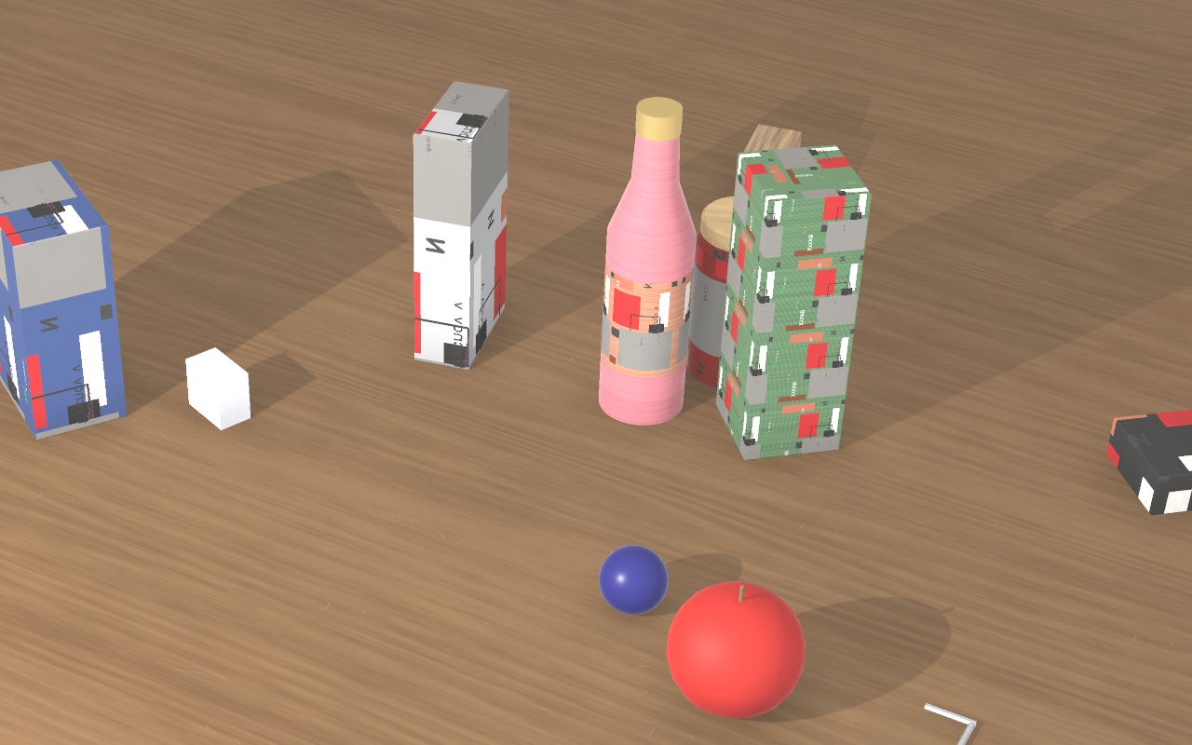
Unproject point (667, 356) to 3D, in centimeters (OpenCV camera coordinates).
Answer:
(4.9, -1.1, 146.3)

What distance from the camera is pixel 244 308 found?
159.5 cm

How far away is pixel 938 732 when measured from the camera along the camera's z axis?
48.97 inches

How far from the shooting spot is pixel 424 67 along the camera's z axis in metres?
1.950

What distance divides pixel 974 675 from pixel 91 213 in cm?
63.7

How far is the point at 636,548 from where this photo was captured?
4.287ft

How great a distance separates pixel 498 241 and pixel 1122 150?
24.63 inches

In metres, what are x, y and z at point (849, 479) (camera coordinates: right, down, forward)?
(0.172, 0.072, 1.448)

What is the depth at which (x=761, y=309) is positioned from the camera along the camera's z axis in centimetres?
139.3

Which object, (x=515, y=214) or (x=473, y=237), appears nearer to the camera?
(x=473, y=237)

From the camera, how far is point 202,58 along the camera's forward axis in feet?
6.386

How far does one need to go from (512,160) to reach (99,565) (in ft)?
1.990

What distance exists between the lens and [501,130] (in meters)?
1.507

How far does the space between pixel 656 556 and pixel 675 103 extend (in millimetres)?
300

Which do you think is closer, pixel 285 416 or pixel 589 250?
pixel 285 416

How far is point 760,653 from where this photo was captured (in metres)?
1.203

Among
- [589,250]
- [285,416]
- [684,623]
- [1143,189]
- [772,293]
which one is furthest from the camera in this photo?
[1143,189]

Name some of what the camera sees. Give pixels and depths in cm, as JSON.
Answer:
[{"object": "box", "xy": [460, 223], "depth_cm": 147.3}, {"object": "bottle", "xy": [648, 277], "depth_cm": 142.4}]
